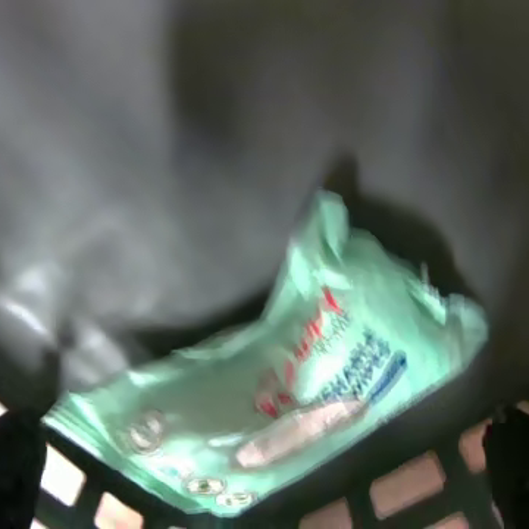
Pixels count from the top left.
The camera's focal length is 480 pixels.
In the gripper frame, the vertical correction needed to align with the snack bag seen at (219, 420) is 0.030 m down.
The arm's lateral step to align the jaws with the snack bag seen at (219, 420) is 0.011 m to the left.
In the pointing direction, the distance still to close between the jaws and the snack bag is 0.035 m.
